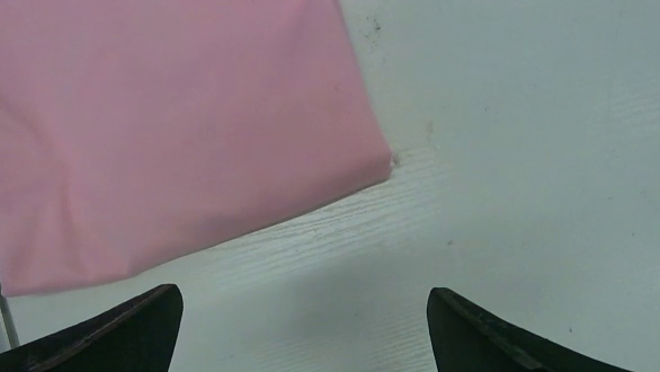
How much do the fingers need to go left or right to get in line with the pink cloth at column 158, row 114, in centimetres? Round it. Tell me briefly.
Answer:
About 10 centimetres to the left.
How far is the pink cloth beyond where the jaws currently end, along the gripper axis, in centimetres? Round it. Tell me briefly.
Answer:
About 16 centimetres.
